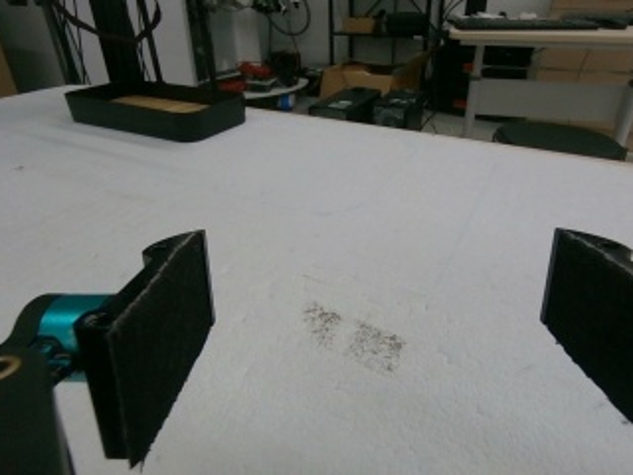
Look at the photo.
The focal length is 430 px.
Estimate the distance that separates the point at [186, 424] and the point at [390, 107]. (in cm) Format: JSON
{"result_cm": 172.3}
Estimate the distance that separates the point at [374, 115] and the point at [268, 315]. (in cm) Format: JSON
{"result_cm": 168.4}
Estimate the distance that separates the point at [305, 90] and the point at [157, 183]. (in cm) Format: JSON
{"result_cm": 271.0}
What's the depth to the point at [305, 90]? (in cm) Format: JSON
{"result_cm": 288.5}
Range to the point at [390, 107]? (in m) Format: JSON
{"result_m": 1.736}
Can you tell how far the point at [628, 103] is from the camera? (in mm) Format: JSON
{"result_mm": 1533}
